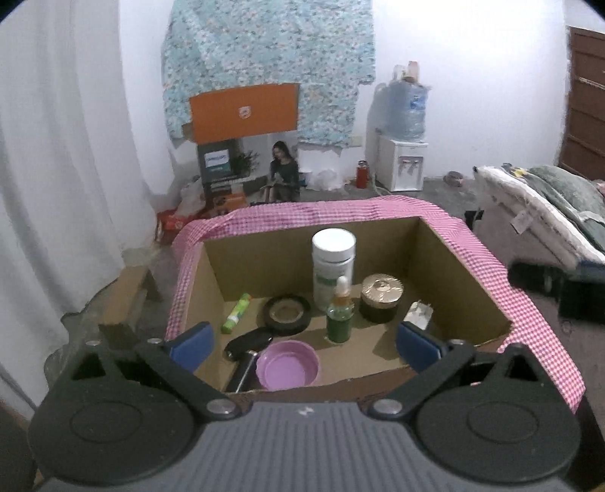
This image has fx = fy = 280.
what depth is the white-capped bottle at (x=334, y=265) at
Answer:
0.340 meters.
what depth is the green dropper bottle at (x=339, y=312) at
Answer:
0.316 meters.
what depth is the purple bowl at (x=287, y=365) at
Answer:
0.306 meters.
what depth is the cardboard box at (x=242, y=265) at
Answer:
0.383 meters.
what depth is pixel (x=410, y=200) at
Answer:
0.655 meters.
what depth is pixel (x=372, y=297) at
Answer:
0.351 meters.
